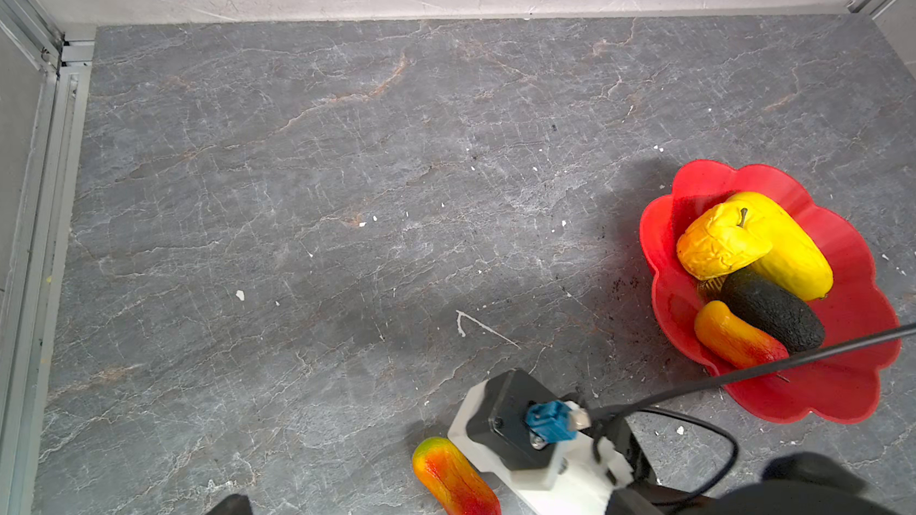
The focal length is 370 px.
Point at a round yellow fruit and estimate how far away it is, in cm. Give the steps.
Position in the image: (719, 246)
Edge pixels: (697, 219), (738, 269)
Span in pixels = √((738 - 697)² + (269 - 219)²) = 65 px
Actual span ≈ 5.9 cm
Depth = focal length · actual span / span in pixels = 370 · 5.9 / 65 = 33.6 cm
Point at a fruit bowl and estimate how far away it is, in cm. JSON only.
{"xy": [837, 394], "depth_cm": 32.4}
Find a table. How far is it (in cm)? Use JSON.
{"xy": [305, 223], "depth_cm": 36.9}
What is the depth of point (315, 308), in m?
0.343
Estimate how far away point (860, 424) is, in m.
0.365
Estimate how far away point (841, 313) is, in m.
0.362
